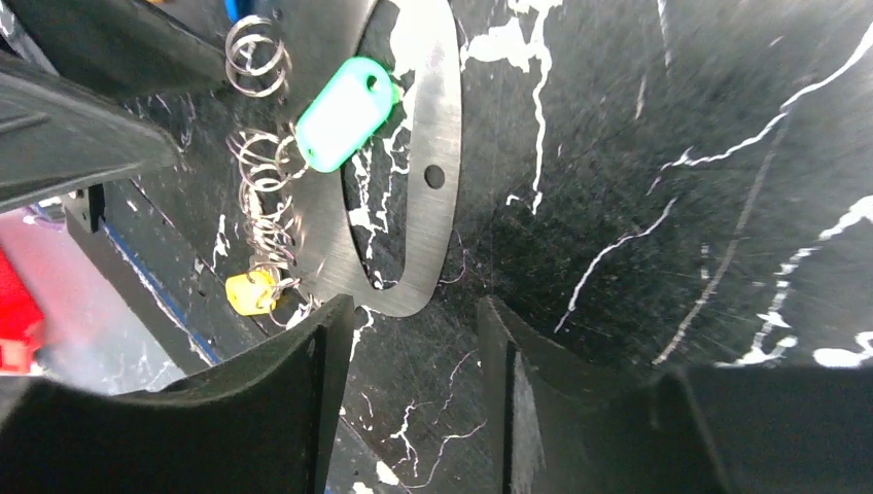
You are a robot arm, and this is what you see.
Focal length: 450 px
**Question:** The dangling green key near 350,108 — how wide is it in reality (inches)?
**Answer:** Around 0.9 inches.

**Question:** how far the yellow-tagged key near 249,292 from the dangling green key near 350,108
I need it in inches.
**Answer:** Around 5.1 inches.

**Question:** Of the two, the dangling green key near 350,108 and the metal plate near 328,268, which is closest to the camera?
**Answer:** The dangling green key.

